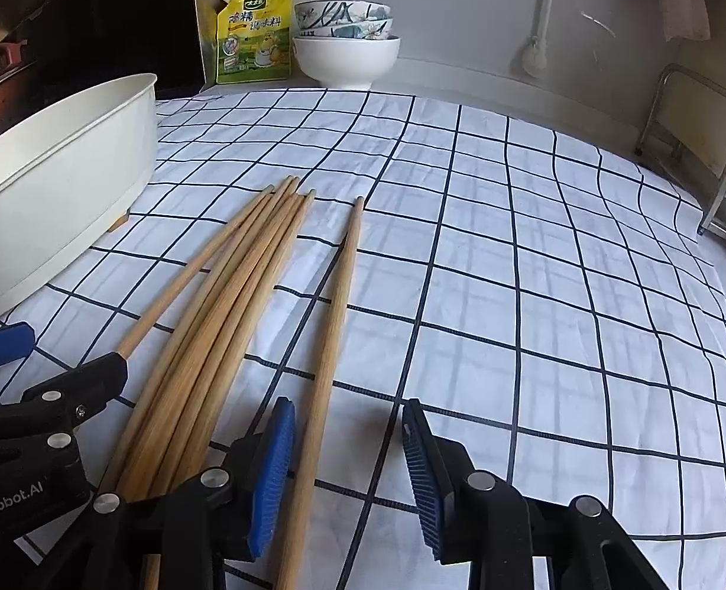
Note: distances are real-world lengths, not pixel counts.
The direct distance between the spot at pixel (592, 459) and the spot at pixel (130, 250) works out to 25.8 cm.
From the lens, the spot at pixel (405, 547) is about 9.3 cm away.
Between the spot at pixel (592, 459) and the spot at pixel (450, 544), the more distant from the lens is the spot at pixel (592, 459).
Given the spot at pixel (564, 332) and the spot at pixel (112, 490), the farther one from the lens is the spot at pixel (564, 332).
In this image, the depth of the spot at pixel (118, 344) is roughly 13.8 cm.
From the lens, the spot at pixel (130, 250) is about 18.5 cm away.
